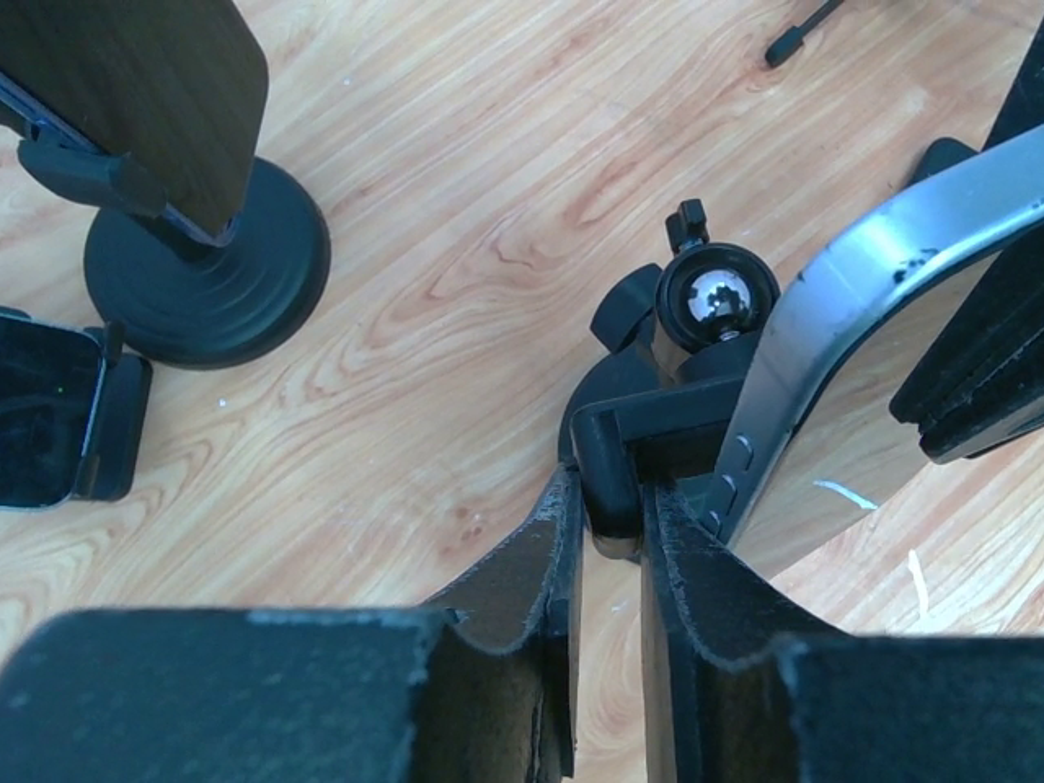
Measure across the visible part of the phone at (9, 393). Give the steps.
Physical size ≈ 7.2 cm
Opposite edges: (5, 506), (13, 310)
Apparent size = sqrt((13 - 5)^2 + (506 - 310)^2) = 196 px
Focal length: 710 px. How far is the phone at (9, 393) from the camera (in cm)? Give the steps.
Depth = focal length * physical size / apparent size = 710 * 7.2 / 196 = 26.1 cm
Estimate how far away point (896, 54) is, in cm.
40.2
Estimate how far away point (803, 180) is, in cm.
38.1
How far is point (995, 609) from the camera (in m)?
0.336
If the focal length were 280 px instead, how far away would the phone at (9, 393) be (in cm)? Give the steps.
Depth = focal length * physical size / apparent size = 280 * 7.2 / 196 = 10.3 cm
